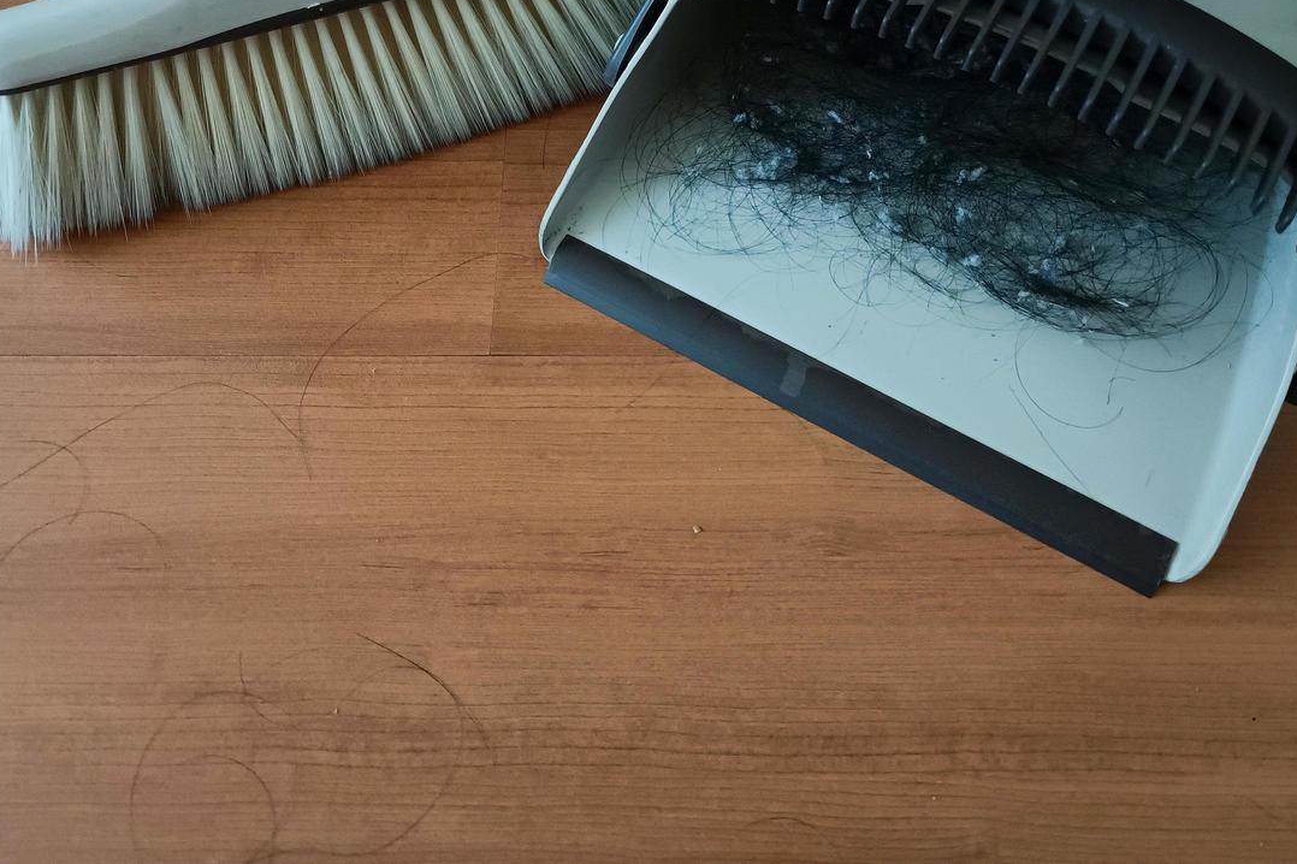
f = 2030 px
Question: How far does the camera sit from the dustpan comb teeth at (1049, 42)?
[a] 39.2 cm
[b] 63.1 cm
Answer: b

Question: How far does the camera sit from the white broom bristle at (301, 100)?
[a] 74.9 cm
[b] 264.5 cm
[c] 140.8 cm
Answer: a

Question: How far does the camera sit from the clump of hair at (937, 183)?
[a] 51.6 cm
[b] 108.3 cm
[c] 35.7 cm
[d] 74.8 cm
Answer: d

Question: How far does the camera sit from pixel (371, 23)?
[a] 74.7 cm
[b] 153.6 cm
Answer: a

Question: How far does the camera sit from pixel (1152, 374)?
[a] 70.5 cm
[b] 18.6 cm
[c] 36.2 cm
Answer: a

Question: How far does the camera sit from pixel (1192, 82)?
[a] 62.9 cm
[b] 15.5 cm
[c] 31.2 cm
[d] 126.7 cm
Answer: a

